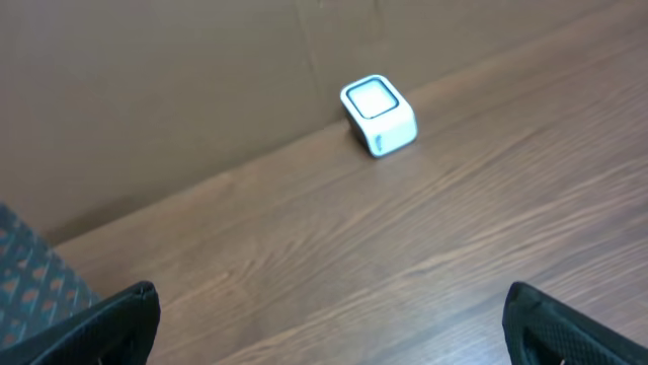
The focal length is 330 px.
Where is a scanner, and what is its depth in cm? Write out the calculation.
Position in the image: (380, 116)
Edge pixels: (362, 78), (397, 149)
Span in the image = √((397 − 362)² + (149 − 78)²) = 79 px
Real span ≈ 14.3 cm
Distance = focal length × real span / span in the image = 330 × 14.3 / 79 = 59.7 cm
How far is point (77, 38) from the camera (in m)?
0.49
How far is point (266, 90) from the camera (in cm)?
62.1
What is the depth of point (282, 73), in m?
0.61
